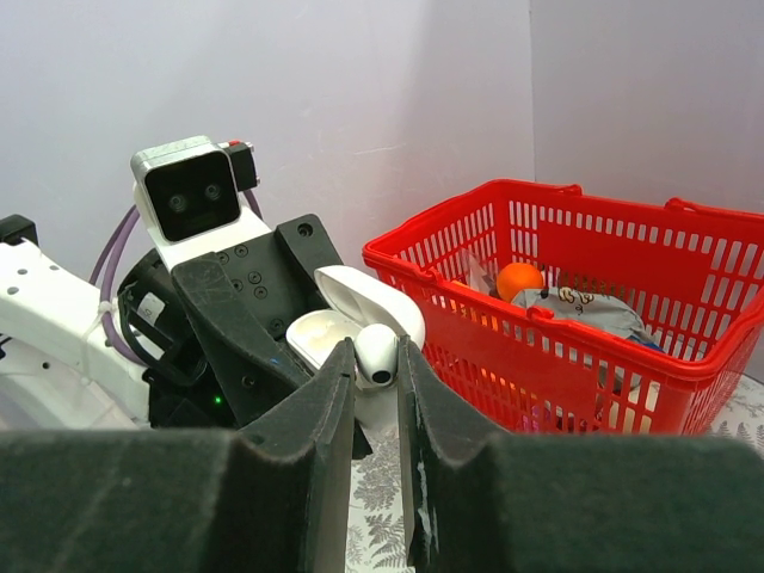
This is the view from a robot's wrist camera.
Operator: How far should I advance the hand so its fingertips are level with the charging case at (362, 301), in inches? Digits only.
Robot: 0.9
